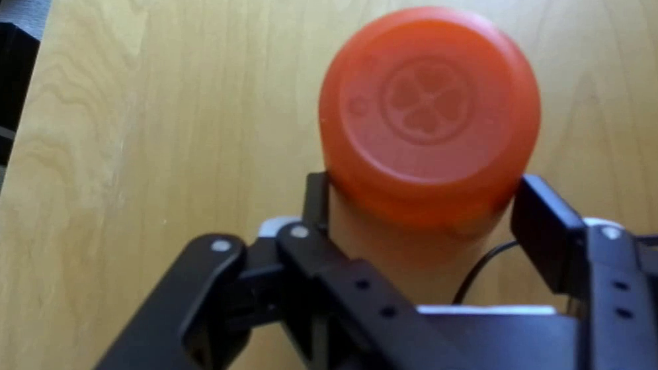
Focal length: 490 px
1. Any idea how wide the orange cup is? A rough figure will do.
Approx. 6 cm
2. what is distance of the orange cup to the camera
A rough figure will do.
Approx. 14 cm
